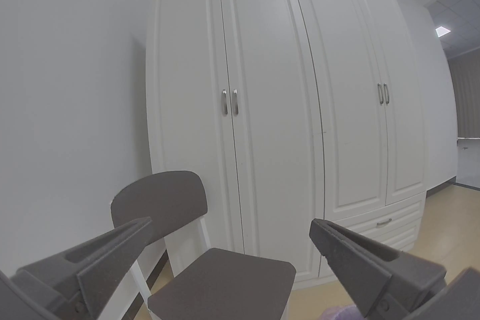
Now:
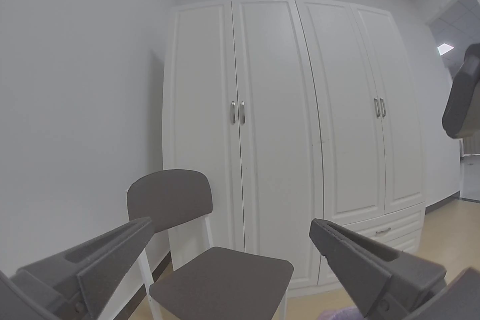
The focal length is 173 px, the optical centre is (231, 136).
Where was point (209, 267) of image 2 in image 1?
[208, 272]
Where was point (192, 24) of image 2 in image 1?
[175, 4]
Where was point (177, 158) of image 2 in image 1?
[166, 154]
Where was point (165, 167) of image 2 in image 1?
[153, 165]
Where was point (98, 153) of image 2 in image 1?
[79, 158]
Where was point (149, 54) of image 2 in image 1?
[130, 41]
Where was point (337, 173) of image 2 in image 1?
[339, 164]
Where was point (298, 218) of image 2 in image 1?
[298, 213]
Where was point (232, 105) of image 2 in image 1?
[223, 94]
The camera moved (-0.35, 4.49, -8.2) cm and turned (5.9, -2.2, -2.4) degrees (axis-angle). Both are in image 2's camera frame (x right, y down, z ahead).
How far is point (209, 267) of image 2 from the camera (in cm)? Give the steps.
Same point in image 1: (208, 272)
Lens distortion: too large to triangulate
Estimated depth ≈ 54.0 cm
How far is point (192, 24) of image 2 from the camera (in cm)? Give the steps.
Same point in image 1: (175, 4)
Lens distortion: too large to triangulate
Estimated depth ≈ 90.6 cm
